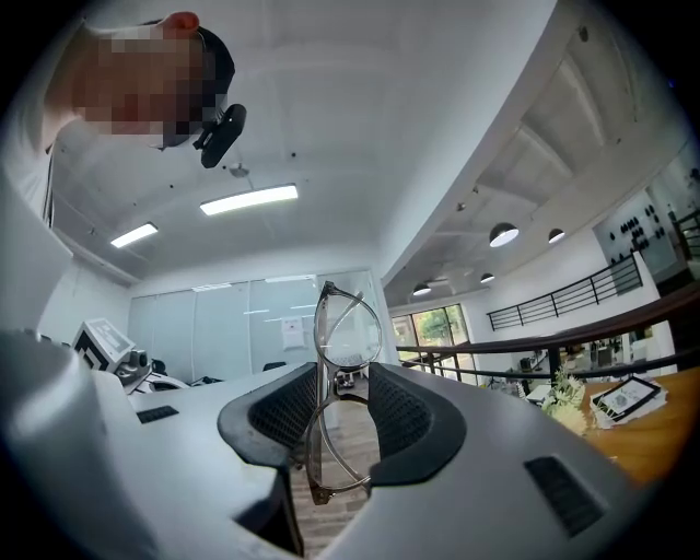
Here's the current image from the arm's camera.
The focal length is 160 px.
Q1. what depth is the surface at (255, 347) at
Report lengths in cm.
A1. 219.6 cm.

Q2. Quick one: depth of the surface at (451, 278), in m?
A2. 4.816 m.

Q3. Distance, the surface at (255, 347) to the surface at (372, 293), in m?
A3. 2.018 m.

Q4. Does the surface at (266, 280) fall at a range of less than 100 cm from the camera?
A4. No.

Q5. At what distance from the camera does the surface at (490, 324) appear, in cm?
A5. 601.4 cm.

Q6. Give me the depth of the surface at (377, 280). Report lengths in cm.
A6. 276.1 cm.

